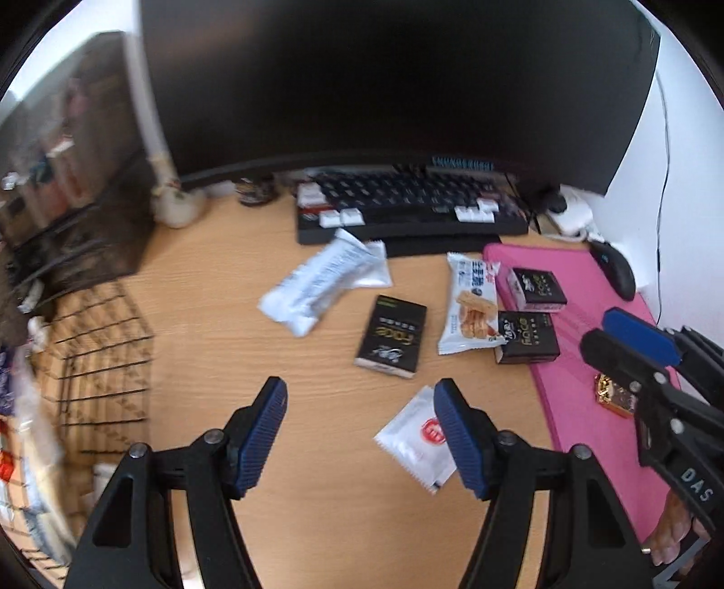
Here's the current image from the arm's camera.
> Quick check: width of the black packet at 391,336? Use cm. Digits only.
4.5
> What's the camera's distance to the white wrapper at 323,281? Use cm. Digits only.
23.8
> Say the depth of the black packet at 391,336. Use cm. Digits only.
21.6
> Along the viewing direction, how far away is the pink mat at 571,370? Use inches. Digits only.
8.6
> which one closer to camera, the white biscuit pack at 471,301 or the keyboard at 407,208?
white biscuit pack
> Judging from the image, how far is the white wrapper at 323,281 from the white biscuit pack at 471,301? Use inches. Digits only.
5.2
